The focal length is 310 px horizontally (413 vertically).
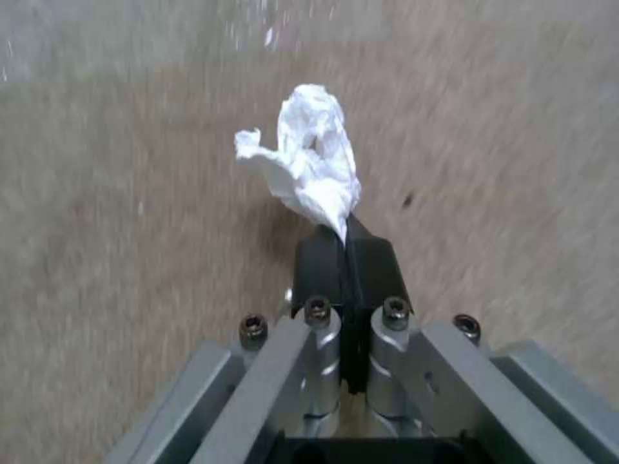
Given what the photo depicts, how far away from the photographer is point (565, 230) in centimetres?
15.3

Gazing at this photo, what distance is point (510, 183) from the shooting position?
6.27 inches

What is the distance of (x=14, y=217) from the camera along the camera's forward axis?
0.142 m

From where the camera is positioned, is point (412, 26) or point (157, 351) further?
point (412, 26)

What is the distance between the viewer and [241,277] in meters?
0.138

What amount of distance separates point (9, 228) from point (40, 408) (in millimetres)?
65

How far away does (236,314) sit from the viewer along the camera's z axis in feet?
0.438

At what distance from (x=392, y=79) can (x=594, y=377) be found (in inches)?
5.51

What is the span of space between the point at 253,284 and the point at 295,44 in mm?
107

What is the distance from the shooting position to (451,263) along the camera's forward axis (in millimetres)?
145

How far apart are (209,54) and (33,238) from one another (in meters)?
0.108

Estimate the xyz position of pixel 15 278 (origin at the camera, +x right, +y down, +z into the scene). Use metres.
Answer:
(-0.129, 0.017, 0.134)

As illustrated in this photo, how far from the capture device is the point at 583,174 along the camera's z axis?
0.533 feet

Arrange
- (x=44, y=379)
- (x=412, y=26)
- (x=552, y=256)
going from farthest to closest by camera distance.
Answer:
(x=412, y=26) > (x=552, y=256) > (x=44, y=379)

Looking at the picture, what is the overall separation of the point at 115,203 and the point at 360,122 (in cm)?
12.4

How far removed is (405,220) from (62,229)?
15.9 centimetres

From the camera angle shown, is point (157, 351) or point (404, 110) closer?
point (157, 351)

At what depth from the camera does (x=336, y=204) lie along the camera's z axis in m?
0.133

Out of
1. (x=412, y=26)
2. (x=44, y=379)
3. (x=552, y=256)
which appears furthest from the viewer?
(x=412, y=26)

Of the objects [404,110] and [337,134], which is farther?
[404,110]

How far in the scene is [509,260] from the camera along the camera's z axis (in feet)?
0.481

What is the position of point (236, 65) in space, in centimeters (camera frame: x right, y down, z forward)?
(-4.1, -6.7, 17.3)

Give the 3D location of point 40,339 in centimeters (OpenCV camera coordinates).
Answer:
(-11.2, 3.5, 12.7)
